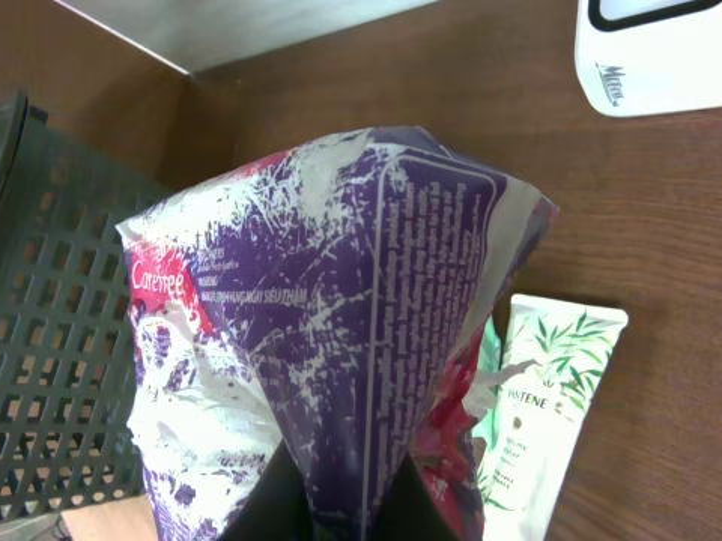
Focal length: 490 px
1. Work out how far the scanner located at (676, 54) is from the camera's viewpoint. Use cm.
27.8 centimetres
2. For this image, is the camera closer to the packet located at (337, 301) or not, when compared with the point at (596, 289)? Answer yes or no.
Yes
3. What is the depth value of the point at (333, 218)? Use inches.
2.8 inches
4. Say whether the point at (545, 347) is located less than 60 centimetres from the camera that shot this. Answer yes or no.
Yes
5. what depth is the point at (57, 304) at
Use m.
0.428 metres
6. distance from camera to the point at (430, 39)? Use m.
0.487 metres
